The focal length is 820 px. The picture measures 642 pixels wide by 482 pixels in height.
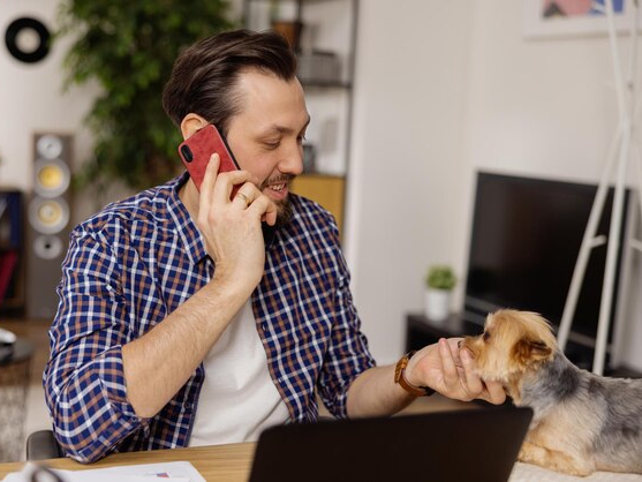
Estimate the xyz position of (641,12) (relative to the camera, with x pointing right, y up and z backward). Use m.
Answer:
(1.23, 0.88, -3.17)

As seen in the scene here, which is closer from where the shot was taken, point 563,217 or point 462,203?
point 563,217

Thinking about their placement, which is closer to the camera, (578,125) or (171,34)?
(578,125)

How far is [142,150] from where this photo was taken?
4.98 m

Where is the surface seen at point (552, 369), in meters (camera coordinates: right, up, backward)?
(0.33, -0.18, -1.16)

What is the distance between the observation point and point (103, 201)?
5.61 meters

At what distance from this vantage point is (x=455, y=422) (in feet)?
2.65

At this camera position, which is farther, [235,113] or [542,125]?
[542,125]

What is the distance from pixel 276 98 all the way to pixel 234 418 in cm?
55

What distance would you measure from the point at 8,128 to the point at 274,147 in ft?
14.6

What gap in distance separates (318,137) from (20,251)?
2083 mm

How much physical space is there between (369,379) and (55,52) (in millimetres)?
4584

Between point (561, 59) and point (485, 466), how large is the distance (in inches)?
121

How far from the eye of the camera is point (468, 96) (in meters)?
4.28

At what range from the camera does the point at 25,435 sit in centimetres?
318

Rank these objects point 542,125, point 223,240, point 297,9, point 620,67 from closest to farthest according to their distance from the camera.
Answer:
point 223,240
point 620,67
point 542,125
point 297,9

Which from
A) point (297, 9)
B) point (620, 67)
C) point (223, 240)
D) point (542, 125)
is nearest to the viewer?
point (223, 240)

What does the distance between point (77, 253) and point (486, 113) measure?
314cm

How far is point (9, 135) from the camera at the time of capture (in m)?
5.40

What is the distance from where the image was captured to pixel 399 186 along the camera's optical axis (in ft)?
13.9

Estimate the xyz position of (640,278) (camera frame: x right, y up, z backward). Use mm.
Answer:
(1232, -145, -3198)

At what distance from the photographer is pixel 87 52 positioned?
4.86 m

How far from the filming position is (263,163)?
1445mm
